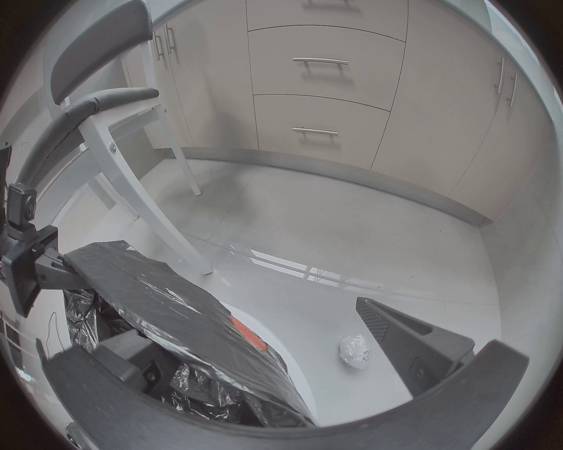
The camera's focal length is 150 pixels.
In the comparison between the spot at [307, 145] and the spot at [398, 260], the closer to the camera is the spot at [398, 260].
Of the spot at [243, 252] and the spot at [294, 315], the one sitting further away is the spot at [243, 252].
